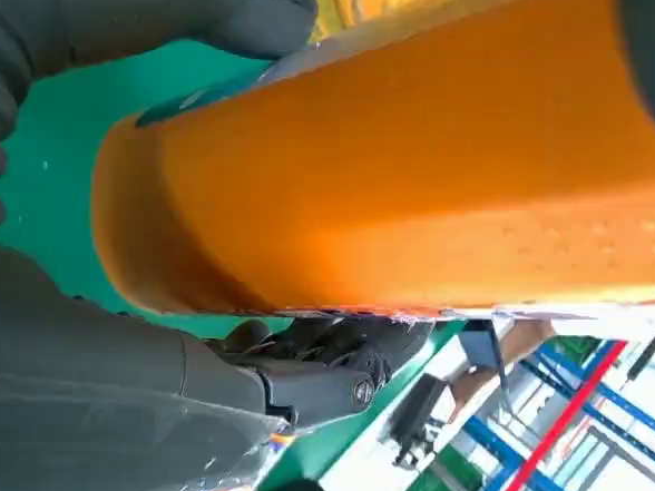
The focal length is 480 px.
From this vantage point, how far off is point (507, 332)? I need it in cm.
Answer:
104.0 centimeters.
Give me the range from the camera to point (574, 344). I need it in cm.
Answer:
266.0 centimeters.
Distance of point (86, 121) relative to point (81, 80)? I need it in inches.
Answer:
0.9 inches.
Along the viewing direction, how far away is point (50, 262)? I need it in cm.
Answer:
29.2 centimeters.
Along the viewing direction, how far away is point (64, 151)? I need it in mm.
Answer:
268 millimeters.
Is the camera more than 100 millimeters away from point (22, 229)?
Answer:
Yes.
